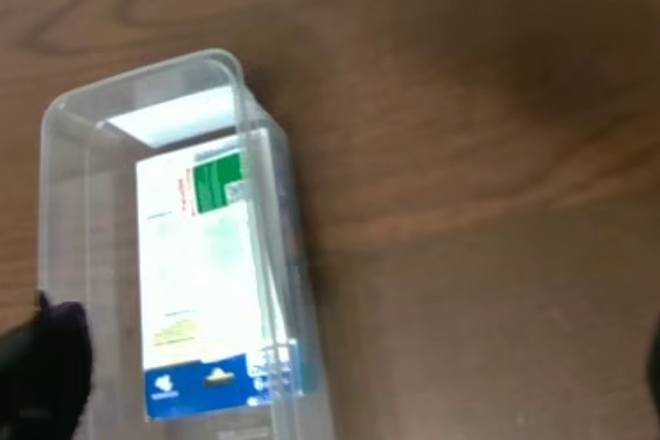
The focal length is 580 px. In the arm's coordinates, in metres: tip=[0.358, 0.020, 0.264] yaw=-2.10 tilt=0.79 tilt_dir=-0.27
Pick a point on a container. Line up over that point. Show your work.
Container: at (190, 298)
Going straight down, the gripper lands at: (484, 346)
Offset right in the image ≈ -0.175 m
Offset up in the image ≈ 0.028 m
Image right, in the arm's axes = (cos(yaw), sin(yaw)) = (cos(-2.10), sin(-2.10)) = (-0.505, -0.863)
Image up, in the arm's axes = (-sin(yaw), cos(yaw)) = (0.863, -0.505)
Move = offset right · image right + offset up · image up = -0.175 · (-0.505, -0.863) + 0.028 · (0.863, -0.505) = (0.113, 0.137) m
Goal = tip + move = (0.358, 0.020) + (0.113, 0.137) = (0.471, 0.157) m
Distance to move = √(0.113² + 0.137²) = 0.178 m
Lined up to begin with (within 0.02 m)? 0.178 ≥ 0.02, so no
